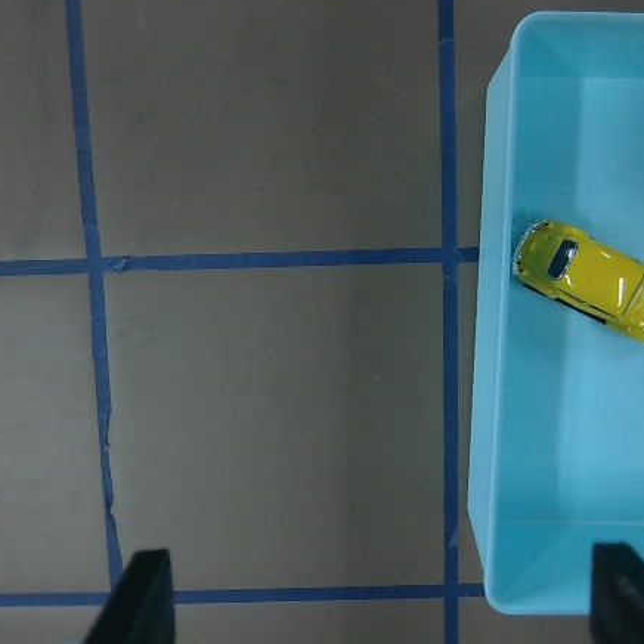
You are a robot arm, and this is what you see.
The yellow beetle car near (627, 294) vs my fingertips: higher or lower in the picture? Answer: Higher
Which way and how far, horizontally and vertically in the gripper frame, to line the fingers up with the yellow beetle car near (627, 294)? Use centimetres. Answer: Right 17.4 centimetres; up 4.5 centimetres
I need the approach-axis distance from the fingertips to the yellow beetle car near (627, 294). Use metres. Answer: 0.269 metres
